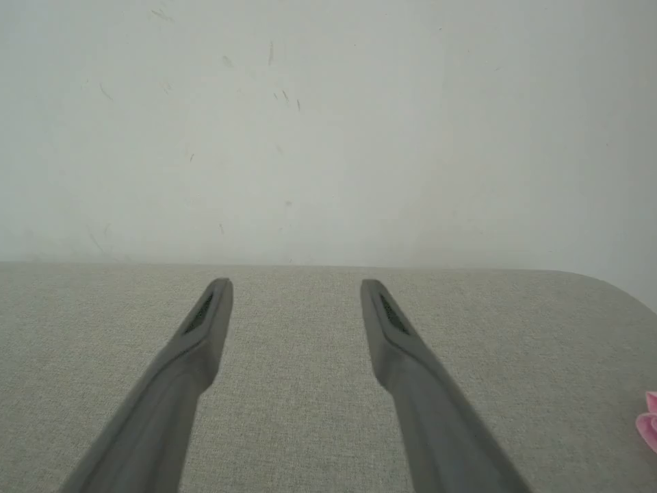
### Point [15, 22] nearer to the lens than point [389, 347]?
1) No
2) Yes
1

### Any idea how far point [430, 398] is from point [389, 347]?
1.5 cm

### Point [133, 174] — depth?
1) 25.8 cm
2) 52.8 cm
2

